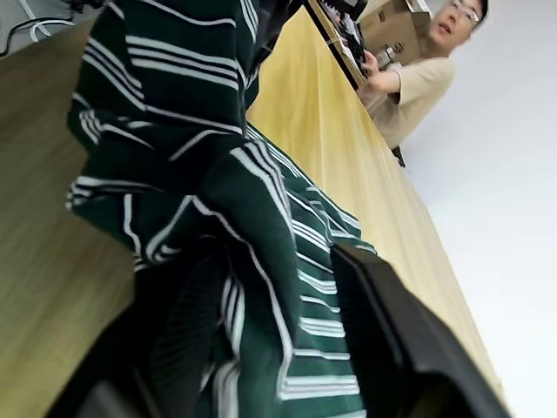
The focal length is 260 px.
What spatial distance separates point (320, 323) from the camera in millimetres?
180

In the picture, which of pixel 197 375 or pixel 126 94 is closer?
pixel 197 375

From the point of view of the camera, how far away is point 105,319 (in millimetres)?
109

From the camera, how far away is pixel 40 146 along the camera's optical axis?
118 millimetres

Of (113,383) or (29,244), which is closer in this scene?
(113,383)

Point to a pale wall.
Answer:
(504, 175)

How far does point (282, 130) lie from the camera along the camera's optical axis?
1.028 feet

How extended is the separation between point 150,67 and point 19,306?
9.8cm

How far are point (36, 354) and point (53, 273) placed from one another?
0.097ft

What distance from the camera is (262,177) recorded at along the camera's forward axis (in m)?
0.092

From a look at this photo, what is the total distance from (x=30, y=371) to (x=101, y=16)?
134 millimetres

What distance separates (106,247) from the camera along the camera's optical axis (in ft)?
0.386

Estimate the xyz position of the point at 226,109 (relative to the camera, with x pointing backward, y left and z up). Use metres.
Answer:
(-0.109, 0.021, 0.048)

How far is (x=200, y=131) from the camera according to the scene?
10.6 centimetres

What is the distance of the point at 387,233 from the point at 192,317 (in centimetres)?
44.9

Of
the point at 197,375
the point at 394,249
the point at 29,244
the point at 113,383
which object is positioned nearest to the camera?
the point at 113,383

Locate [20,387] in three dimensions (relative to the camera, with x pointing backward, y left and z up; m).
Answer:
(-0.085, 0.086, -0.054)

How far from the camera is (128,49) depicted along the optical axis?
0.302 ft
